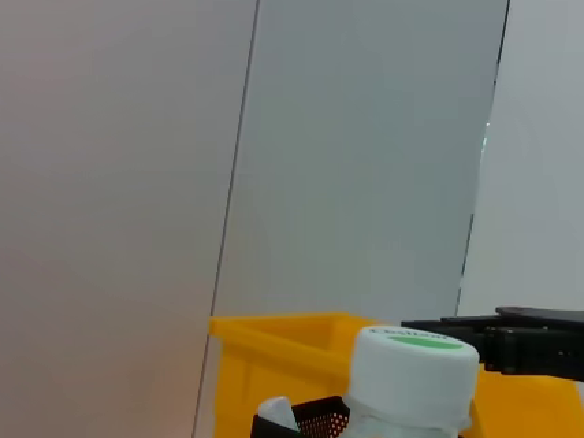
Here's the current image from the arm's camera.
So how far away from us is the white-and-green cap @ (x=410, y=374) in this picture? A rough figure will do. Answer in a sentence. Relative to the camera, the white-and-green cap @ (x=410, y=374) sits at a depth of 8 inches.
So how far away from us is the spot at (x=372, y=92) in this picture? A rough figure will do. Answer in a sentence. Relative to the camera, the spot at (x=372, y=92) sits at a depth of 29 inches.
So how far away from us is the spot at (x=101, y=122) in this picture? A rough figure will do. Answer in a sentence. Relative to the camera, the spot at (x=101, y=122) sits at a depth of 20 inches.
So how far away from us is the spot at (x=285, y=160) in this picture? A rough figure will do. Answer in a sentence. Relative to the camera, the spot at (x=285, y=160) sits at a depth of 26 inches.
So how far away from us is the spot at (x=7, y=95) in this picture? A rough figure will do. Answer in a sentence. Relative to the camera, the spot at (x=7, y=95) sits at a depth of 18 inches.
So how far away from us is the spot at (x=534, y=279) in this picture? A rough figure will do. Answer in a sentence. Relative to the camera, the spot at (x=534, y=279) sits at a depth of 36 inches.
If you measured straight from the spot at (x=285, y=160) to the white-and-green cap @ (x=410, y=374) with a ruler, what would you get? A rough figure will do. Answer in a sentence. The distance from the spot at (x=285, y=160) to the white-and-green cap @ (x=410, y=374) is 18 inches.
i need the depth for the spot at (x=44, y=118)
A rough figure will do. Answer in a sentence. The picture puts the spot at (x=44, y=118) at a depth of 19 inches.
